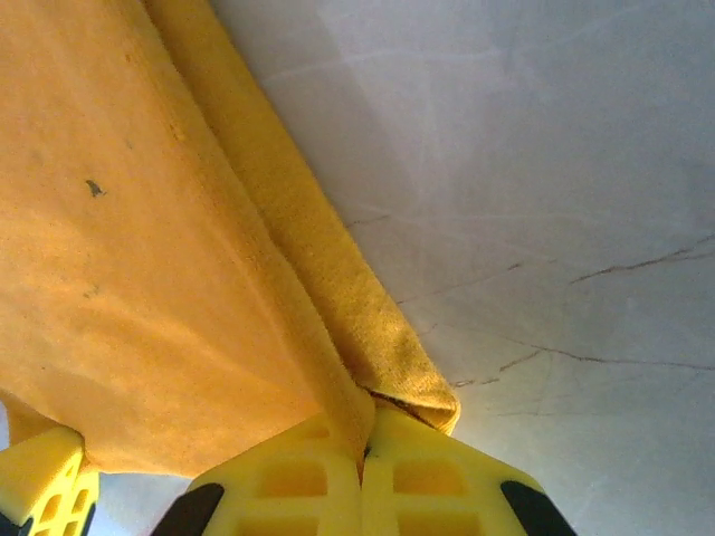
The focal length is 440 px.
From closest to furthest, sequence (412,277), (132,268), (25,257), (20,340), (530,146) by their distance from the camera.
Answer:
(530,146), (412,277), (132,268), (25,257), (20,340)

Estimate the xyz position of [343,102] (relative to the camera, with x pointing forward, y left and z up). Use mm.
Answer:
(70, 1, 27)

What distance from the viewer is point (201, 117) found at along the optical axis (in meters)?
0.073

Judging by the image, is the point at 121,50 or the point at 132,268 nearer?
the point at 121,50

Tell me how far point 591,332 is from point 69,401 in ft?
0.609

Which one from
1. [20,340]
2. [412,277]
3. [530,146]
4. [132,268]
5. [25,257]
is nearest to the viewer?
[530,146]

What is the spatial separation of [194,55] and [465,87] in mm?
44

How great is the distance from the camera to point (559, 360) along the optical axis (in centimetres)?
7.6

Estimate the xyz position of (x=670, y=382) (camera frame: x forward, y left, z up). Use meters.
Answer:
(0.069, -0.051, -0.018)

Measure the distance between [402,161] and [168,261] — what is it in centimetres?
5.8

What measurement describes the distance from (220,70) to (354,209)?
0.032 metres

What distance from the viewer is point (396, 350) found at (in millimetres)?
84

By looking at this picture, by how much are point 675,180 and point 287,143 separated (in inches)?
2.25

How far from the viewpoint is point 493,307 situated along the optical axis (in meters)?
0.077

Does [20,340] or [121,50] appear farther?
[20,340]

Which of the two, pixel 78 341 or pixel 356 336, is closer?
pixel 356 336

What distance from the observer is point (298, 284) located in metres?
0.079

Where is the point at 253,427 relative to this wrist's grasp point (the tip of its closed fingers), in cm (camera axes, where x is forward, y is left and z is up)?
(2.4, 2.8, -0.7)

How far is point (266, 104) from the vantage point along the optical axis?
0.244 feet

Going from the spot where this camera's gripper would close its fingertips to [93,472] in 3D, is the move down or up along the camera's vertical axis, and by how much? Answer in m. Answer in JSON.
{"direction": "down", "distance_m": 0.058}

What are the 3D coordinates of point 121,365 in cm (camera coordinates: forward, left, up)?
(13.6, 7.2, -3.0)

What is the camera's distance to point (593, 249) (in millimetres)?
64

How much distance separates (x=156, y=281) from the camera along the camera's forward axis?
103 mm

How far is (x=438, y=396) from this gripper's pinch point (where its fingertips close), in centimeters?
1.9

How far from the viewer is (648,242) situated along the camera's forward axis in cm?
6.0

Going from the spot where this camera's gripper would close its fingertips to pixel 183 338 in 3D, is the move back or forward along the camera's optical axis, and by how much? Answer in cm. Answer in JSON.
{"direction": "forward", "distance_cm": 1.8}

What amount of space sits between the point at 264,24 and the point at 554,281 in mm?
62
